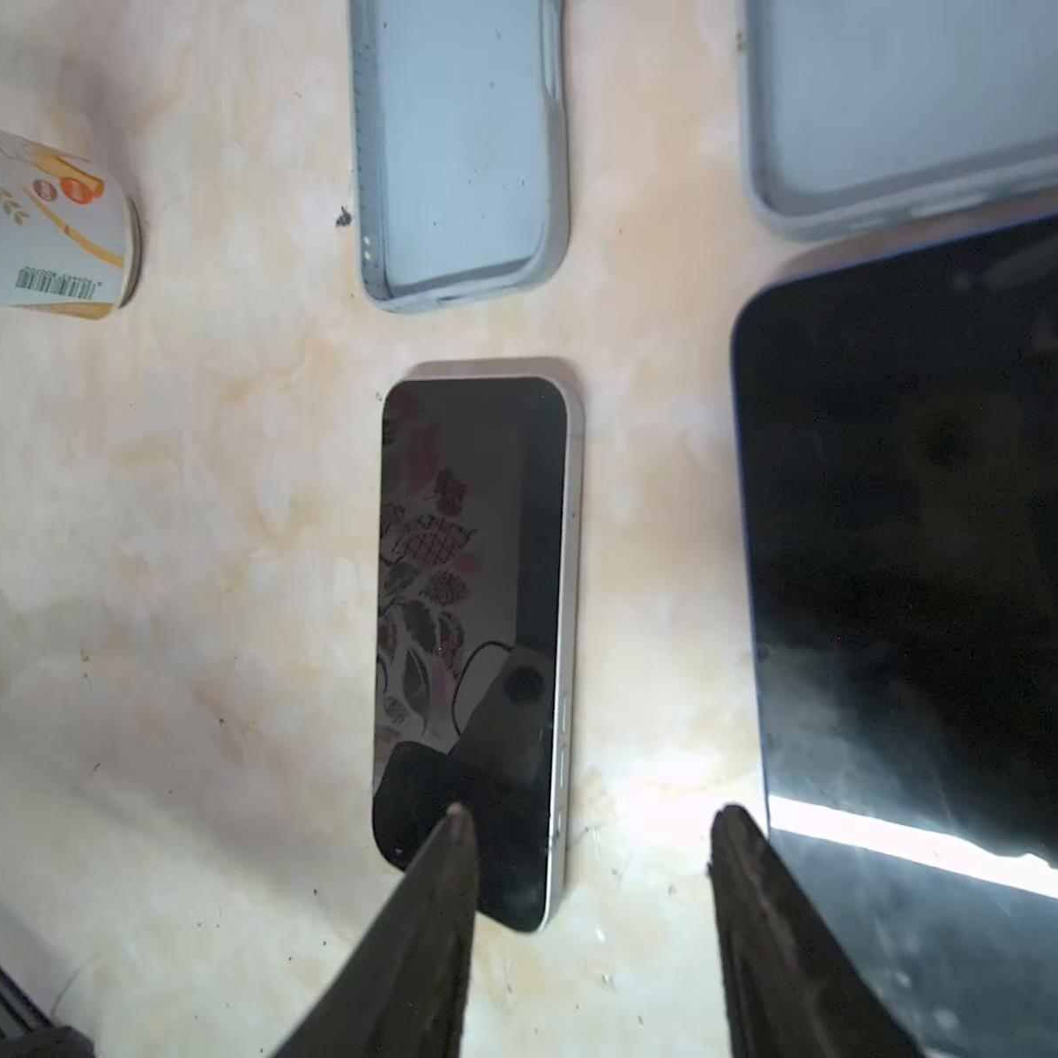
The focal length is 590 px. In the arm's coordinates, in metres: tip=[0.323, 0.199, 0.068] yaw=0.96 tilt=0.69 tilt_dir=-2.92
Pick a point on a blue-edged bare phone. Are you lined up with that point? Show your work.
Blue-edged bare phone: pixel (958, 596)
Spot straight below the gripper: (718, 732)
Error right in the image ≈ 0.049 m
Error up in the image ≈ 0.037 m
Image right, in the arm's axes = (cos(yaw), sin(yaw)) = (cos(0.96), sin(0.96)) = (0.574, 0.819)
Image up, in the arm's axes = (-sin(yaw), cos(yaw)) = (-0.819, 0.574)
Move = error right · image right + error up · image up = 0.049 · (0.574, 0.819) + 0.037 · (-0.819, 0.574) = (-0.002, 0.061) m
New position = tip + move = (0.323, 0.199) + (-0.002, 0.061) = (0.321, 0.260) m
Distance to move = √((-0.002)² + 0.061²) = 0.061 m
Lined up (within 0.02 m)? 0.061 ≥ 0.02, so no
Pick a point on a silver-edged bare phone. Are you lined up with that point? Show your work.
Silver-edged bare phone: pixel (473, 596)
Spot straight below the gripper: (718, 732)
Error right in the image ≈ -0.071 m
Error up in the image ≈ 0.026 m
Image right, in the arm's axes = (cos(yaw), sin(yaw)) = (cos(0.96), sin(0.96)) = (0.574, 0.819)
Image up, in the arm's axes = (-sin(yaw), cos(yaw)) = (-0.819, 0.574)
Move = error right · image right + error up · image up = -0.071 · (0.574, 0.819) + 0.026 · (-0.819, 0.574) = (-0.062, -0.043) m
New position = tip + move = (0.323, 0.199) + (-0.062, -0.043) = (0.261, 0.156) m
Distance to move = √((-0.062)² + (-0.043)²) = 0.075 m
Lined up (within 0.02 m)? 0.075 ≥ 0.02, so no
